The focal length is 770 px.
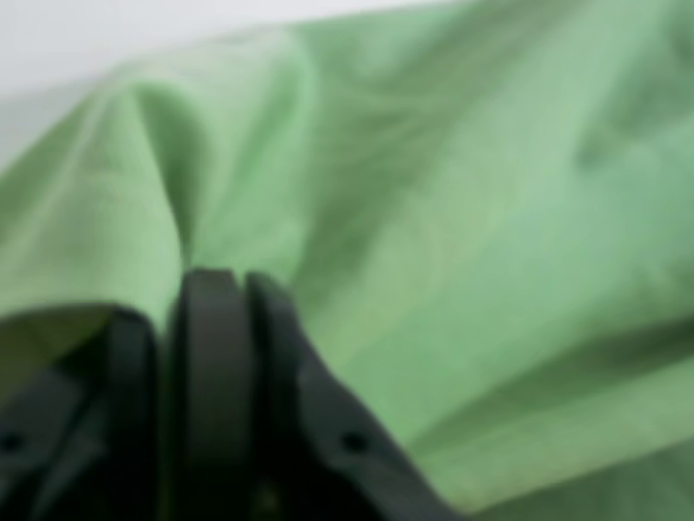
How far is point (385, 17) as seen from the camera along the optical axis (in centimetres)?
16.7

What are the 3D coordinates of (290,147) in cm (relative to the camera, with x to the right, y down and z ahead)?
(-1.2, -2.2, 15.6)

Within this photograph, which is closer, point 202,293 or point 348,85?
point 202,293

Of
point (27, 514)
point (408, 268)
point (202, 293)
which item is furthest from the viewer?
point (408, 268)

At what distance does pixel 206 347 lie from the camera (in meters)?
0.094

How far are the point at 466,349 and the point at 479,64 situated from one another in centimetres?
5.6

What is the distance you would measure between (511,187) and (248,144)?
51 millimetres

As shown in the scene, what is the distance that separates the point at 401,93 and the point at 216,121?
0.041m

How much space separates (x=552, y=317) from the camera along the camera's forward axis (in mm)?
158

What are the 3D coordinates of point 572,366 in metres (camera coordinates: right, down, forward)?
(0.042, 0.021, 0.158)

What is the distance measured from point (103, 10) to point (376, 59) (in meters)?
0.061

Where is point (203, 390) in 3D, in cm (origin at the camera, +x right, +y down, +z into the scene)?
(-1.7, 1.6, 8.9)

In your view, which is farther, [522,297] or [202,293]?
[522,297]

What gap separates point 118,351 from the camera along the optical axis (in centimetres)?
9.1

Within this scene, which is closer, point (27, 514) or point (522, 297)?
point (27, 514)

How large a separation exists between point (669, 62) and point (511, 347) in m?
0.064

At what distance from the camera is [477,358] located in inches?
6.04

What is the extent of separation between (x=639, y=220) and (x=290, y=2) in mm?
86

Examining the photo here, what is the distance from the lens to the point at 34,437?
0.080 meters

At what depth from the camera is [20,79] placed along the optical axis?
166mm

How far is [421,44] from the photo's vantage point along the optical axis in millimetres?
167

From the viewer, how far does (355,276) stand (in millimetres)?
146

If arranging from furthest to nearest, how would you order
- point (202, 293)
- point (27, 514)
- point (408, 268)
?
point (408, 268), point (202, 293), point (27, 514)
